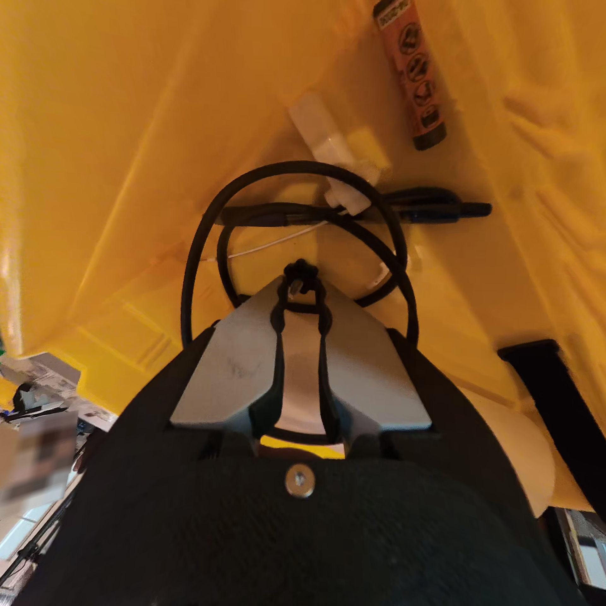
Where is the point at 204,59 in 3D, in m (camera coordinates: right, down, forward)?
(-0.025, -0.062, 0.065)

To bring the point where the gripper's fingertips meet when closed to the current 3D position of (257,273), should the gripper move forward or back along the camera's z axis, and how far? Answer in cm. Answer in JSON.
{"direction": "forward", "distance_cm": 2.6}

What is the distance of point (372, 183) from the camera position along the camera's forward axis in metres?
0.11

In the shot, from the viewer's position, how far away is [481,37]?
0.08 m

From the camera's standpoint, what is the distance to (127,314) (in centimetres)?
16.3

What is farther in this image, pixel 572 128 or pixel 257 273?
pixel 257 273

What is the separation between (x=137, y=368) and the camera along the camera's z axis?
6.45 inches

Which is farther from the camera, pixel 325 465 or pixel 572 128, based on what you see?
pixel 572 128

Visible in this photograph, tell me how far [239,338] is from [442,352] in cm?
14.7

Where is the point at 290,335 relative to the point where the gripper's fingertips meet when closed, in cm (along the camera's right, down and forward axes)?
(-0.8, 3.8, 2.2)

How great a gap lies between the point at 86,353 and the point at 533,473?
26.8 cm

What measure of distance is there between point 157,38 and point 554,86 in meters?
0.12

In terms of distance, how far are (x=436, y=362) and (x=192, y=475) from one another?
177 mm

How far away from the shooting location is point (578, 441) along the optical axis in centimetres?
14.9

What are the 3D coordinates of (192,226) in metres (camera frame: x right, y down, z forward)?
(-0.067, -0.046, 0.155)

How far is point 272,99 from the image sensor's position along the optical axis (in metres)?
0.10

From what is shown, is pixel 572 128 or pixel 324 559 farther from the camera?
pixel 572 128

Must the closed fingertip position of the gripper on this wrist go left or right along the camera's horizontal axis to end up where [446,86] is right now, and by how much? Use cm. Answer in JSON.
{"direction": "right", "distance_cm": 5.1}

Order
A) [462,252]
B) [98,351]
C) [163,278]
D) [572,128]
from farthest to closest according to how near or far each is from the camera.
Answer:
[163,278], [98,351], [462,252], [572,128]

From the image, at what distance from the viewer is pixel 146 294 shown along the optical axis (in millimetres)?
171

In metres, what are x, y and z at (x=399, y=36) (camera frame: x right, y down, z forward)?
(0.030, -0.083, 0.080)

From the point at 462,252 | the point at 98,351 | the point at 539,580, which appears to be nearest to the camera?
the point at 539,580

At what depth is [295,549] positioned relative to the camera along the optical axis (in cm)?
4.1

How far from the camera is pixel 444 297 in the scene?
14.7 cm

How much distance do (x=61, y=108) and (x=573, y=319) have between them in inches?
8.28

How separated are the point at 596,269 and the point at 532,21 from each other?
9.8cm

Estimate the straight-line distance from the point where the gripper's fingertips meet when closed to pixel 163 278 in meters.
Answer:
0.10
